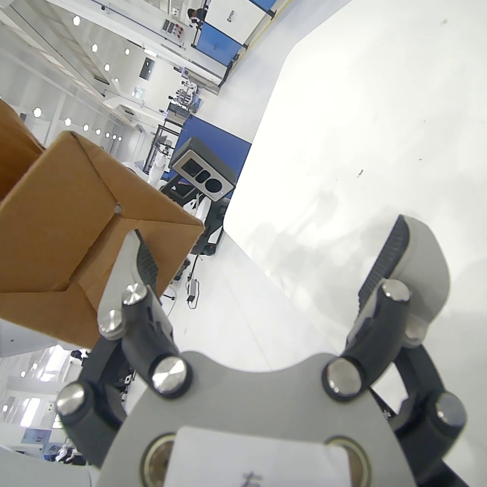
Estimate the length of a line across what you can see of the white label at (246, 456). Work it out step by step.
True span ≈ 3.4 cm
Edge pixels: (170, 456), (347, 456)
Span in pixels = 347 − 170 = 177 px
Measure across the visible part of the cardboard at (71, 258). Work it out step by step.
True span ≈ 8.7 cm
Edge pixels: (23, 325), (134, 174)
Span in pixels = √((134 − 23)² + (325 − 174)²) = 187 px
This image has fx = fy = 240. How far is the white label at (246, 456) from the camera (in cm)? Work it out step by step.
Depth = focal length × true span / span in pixels = 240 × 3.4 / 177 = 4.6 cm
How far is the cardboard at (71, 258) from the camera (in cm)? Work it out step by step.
Depth = focal length × true span / span in pixels = 240 × 8.7 / 187 = 11.2 cm
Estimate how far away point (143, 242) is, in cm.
11.0
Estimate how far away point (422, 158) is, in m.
0.25
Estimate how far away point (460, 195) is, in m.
0.21
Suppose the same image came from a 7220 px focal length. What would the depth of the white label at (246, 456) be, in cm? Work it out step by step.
Depth = focal length × true span / span in pixels = 7220 × 3.4 / 177 = 138.7 cm
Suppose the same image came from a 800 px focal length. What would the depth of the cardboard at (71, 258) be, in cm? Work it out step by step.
Depth = focal length × true span / span in pixels = 800 × 8.7 / 187 = 37.2 cm
